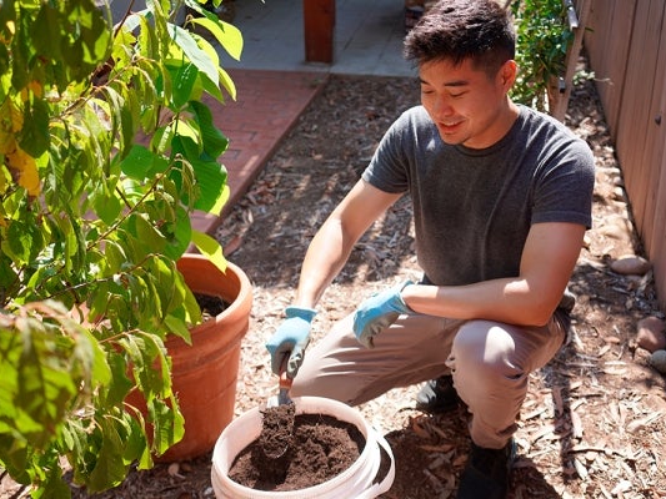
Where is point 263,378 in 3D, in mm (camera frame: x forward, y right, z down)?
(3434, -257, 475)

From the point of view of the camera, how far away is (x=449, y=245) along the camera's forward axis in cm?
283

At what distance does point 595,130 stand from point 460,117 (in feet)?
10.5

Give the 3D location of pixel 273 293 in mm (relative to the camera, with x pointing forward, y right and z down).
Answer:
(4036, -259, 191)

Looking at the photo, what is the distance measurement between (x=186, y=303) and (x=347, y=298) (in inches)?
78.4

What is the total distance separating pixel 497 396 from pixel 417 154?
2.48 ft

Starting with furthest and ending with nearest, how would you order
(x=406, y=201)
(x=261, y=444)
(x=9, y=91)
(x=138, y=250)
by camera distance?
(x=406, y=201) → (x=261, y=444) → (x=138, y=250) → (x=9, y=91)

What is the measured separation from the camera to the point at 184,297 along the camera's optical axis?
192 centimetres

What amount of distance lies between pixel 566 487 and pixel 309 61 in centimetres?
479

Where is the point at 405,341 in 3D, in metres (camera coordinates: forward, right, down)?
(2.86, 0.22, 0.28)

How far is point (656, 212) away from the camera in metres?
3.92

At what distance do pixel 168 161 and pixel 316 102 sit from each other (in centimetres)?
432

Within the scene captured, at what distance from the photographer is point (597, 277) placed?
13.2ft

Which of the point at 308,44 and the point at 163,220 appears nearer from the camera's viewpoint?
the point at 163,220

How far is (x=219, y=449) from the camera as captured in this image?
236 cm

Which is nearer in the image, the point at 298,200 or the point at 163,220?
the point at 163,220

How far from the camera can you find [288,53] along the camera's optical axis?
736cm

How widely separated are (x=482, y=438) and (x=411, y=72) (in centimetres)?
454

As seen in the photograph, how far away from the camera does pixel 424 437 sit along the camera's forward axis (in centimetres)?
308

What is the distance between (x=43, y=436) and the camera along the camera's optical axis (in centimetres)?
107

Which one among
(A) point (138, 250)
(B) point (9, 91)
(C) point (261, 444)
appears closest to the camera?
(B) point (9, 91)

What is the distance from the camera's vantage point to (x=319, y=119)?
6035mm

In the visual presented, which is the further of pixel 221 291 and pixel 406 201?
pixel 406 201
